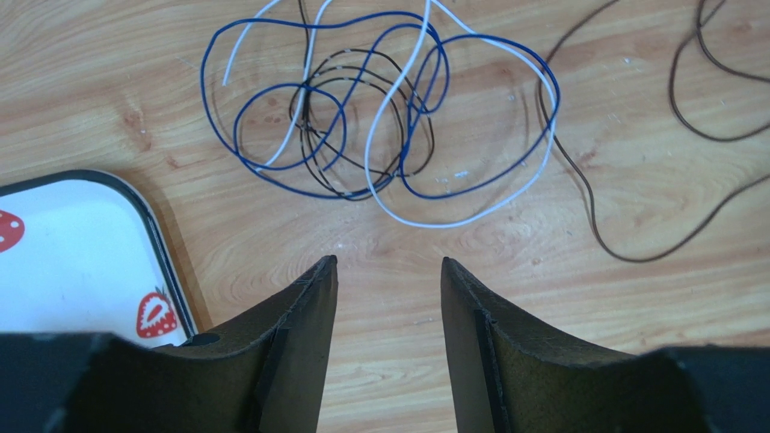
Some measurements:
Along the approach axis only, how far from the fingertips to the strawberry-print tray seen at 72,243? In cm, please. 7.3
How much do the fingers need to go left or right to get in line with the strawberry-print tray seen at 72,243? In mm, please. left 217
